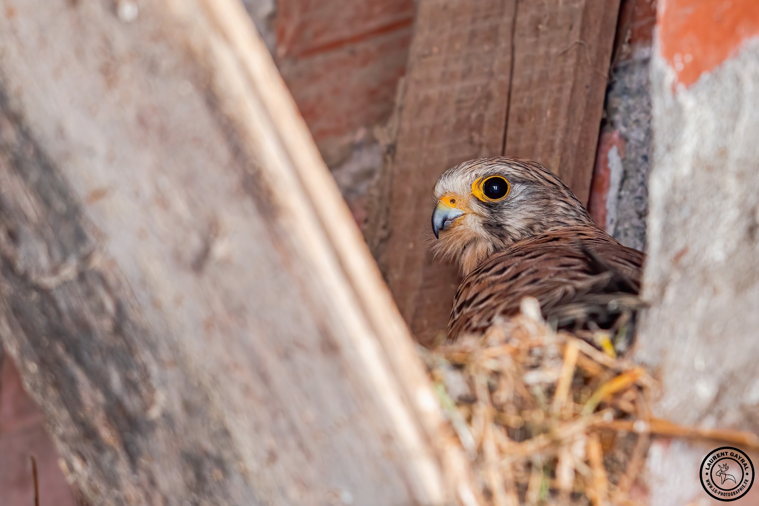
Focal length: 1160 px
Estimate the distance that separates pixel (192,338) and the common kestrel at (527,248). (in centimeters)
about 16.4 cm
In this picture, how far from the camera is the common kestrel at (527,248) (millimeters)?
about 424 mm
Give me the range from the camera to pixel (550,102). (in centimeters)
about 45.3 cm
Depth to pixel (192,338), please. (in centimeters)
about 29.9 cm
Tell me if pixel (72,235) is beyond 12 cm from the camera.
yes
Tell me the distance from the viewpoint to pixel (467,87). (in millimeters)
about 476 mm
